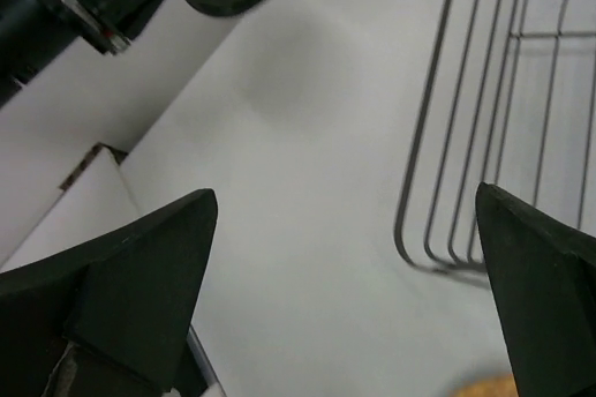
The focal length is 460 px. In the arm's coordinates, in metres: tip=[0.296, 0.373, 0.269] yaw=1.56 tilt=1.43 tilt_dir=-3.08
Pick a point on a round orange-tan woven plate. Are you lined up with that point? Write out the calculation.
Round orange-tan woven plate: pixel (493, 394)
Spot straight below the gripper: (506, 309)
Offset right in the picture ≈ -0.013 m
Offset up in the picture ≈ -0.053 m
Picture right, in the arm's axes = (cos(yaw), sin(yaw)) = (cos(1.56), sin(1.56)) = (0.011, 1.000)
Picture up, in the arm's axes = (-sin(yaw), cos(yaw)) = (-1.000, 0.011)
Move = offset right × picture right + offset up × picture up = -0.013 × (0.011, 1.000) + (-0.053) × (-1.000, 0.011) = (0.053, -0.014) m
Goal = tip + move = (0.296, 0.373) + (0.053, -0.014) = (0.349, 0.359) m
Length of the move = √(0.053² + (-0.014)²) = 0.055 m
Lined up (within 0.02 m)? 0.055 ≥ 0.02, so no
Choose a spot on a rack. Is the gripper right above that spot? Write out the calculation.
Rack: pixel (575, 92)
Spot straight below the gripper: (506, 309)
Offset right in the picture ≈ 0.084 m
Offset up in the picture ≈ 0.153 m
Picture right, in the arm's axes = (cos(yaw), sin(yaw)) = (cos(1.56), sin(1.56)) = (0.011, 1.000)
Picture up, in the arm's axes = (-sin(yaw), cos(yaw)) = (-1.000, 0.011)
Move = offset right × picture right + offset up × picture up = 0.084 × (0.011, 1.000) + 0.153 × (-1.000, 0.011) = (-0.152, 0.086) m
Goal = tip + move = (0.296, 0.373) + (-0.152, 0.086) = (0.144, 0.459) m
Length of the move = √((-0.152)² + 0.086²) = 0.175 m
Lined up (within 0.02 m)? 0.175 ≥ 0.02, so no
